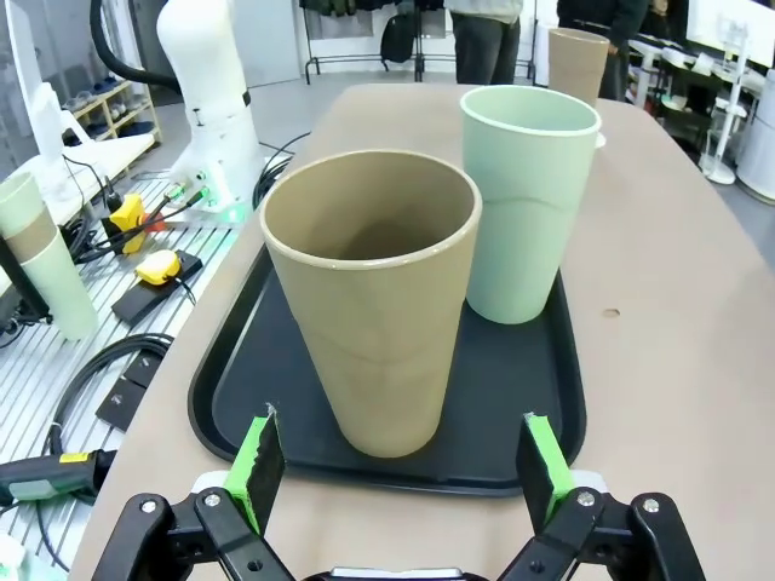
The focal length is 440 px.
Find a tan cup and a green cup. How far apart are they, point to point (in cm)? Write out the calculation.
Tan cup: pixel (369, 230), depth: about 22.2 cm
Green cup: pixel (528, 136), depth: about 21.0 cm
Gap in the image plane: about 9.7 cm
Depth gap = 22.2 - 21.0 = 1.2 cm
Distance = sqrt(gap in the image plane^2 + depth gap^2) = sqrt(9.7^2 + 1.2^2) = 9.8 cm
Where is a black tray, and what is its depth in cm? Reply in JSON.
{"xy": [512, 369], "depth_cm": 29.6}
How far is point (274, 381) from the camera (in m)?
0.30
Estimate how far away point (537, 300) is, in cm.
31.0
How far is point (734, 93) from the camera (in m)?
1.89
